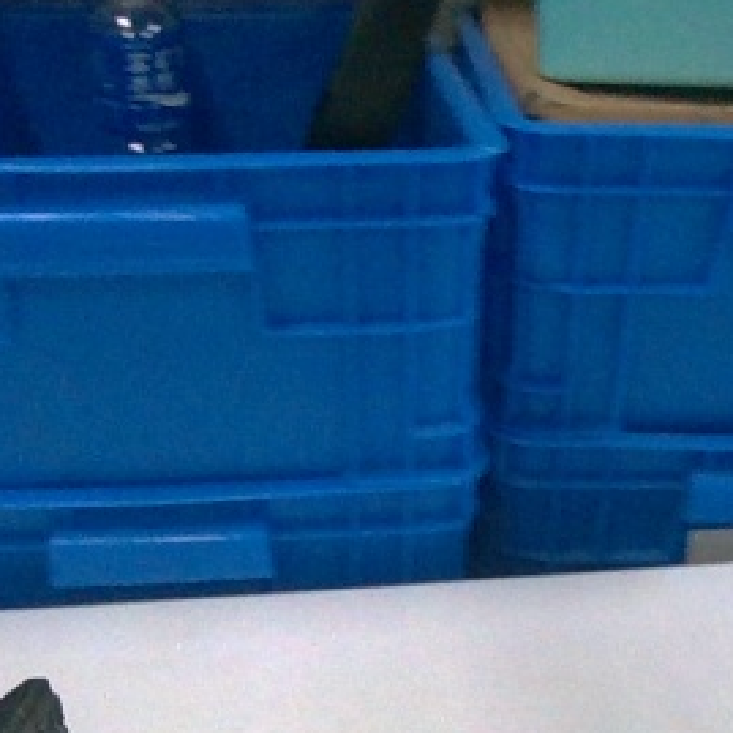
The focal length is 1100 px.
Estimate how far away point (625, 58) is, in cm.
55.6
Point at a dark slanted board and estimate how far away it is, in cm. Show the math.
Pixel: (369, 58)
Endpoints: (340, 54), (417, 83)
Apparent size = sqrt((417 - 340)^2 + (83 - 54)^2) = 82 px
Physical size: about 4.5 cm
Depth = focal length * physical size / apparent size = 1100 * 4.5 / 82 = 60.4 cm
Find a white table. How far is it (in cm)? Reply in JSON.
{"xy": [489, 718], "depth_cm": 45.8}
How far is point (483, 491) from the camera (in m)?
0.601
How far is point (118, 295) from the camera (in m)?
0.461
